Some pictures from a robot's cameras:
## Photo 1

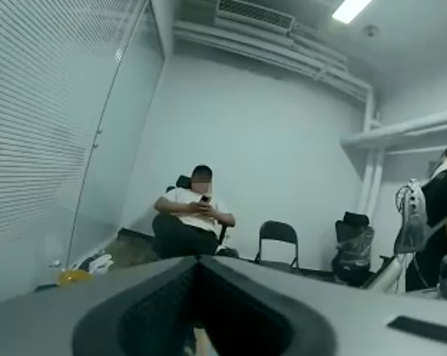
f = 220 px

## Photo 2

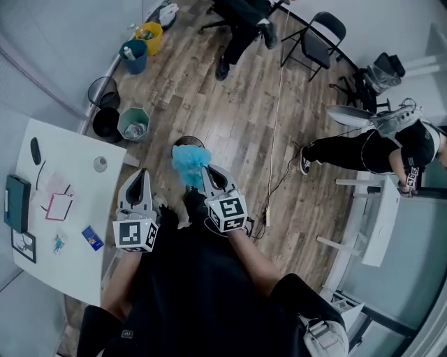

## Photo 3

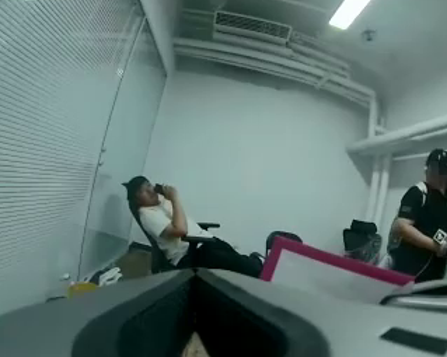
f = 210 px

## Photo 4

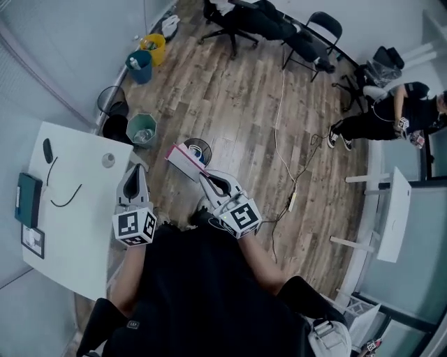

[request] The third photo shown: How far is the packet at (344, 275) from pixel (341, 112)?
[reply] 326 centimeters
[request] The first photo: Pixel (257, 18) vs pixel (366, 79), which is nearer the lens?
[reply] pixel (257, 18)
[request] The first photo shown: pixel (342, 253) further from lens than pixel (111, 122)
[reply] yes
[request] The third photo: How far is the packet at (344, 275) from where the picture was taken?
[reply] 15 centimeters
